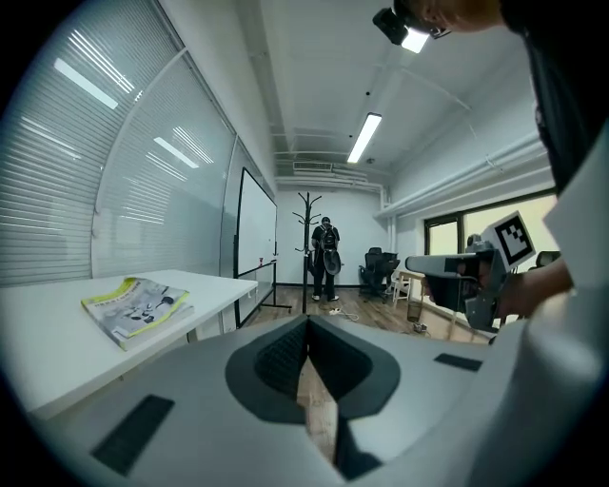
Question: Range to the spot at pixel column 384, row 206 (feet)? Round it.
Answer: Around 10 ft.

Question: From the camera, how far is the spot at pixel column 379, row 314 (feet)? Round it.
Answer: 7 ft.

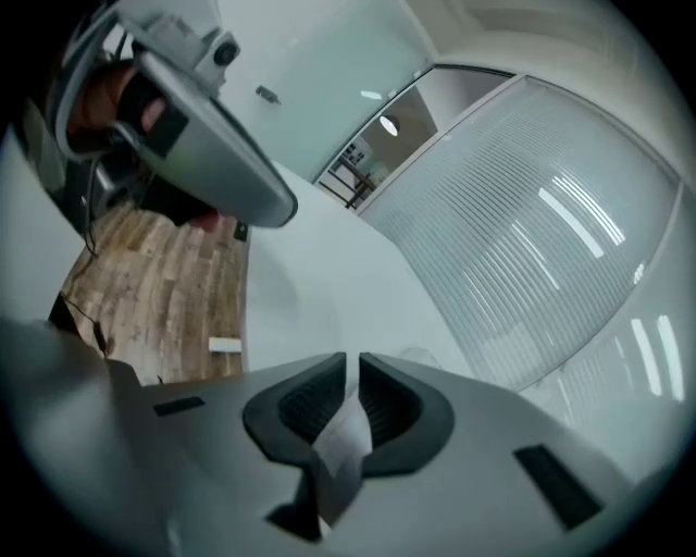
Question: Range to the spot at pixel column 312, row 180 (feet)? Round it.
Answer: Around 5 ft.

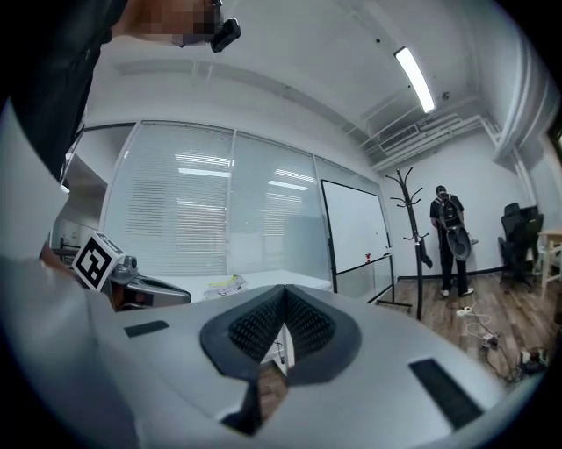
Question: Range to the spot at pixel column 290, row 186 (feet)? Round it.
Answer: Around 5 ft.

